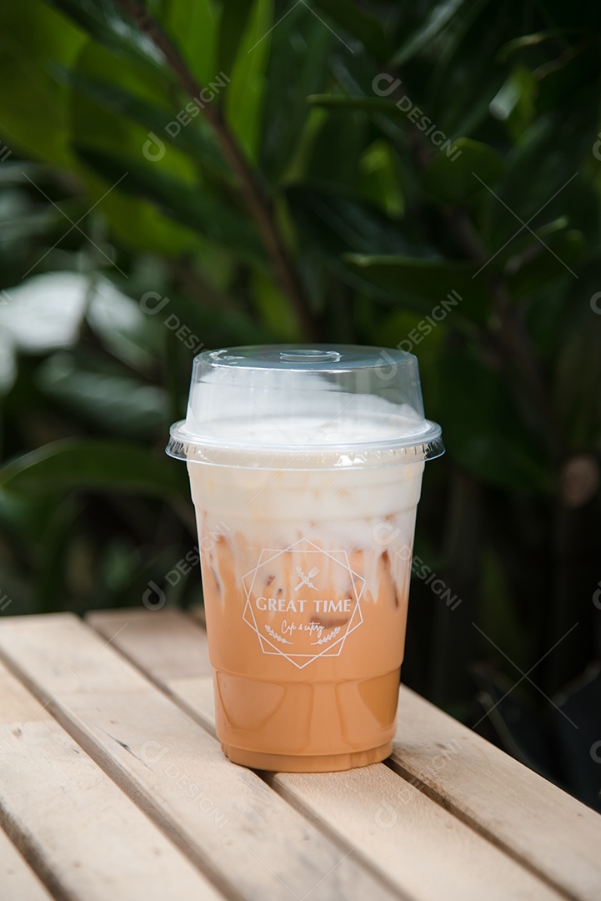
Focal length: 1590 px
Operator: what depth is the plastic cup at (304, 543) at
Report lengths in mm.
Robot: 547 millimetres
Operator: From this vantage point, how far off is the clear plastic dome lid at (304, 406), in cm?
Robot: 56.1 centimetres
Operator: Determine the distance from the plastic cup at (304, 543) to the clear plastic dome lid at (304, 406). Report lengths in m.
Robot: 0.050 metres
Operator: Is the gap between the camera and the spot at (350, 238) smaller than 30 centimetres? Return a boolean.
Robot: False
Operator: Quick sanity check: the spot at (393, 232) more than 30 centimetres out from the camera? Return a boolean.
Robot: True
